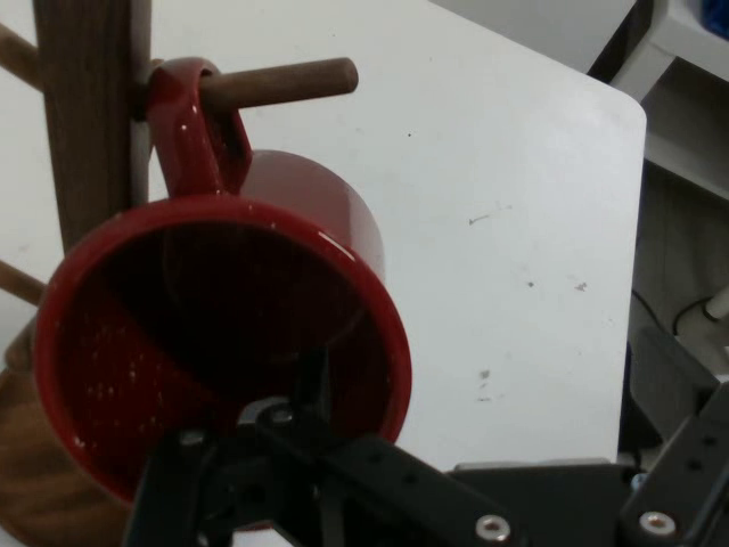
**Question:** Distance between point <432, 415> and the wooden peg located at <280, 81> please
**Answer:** approx. 32.7 cm

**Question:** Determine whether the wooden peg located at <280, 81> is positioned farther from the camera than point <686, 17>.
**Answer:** no

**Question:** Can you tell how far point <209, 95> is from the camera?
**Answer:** approx. 18.2 cm

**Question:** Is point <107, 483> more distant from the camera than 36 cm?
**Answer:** no

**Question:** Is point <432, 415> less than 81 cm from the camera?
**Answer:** yes

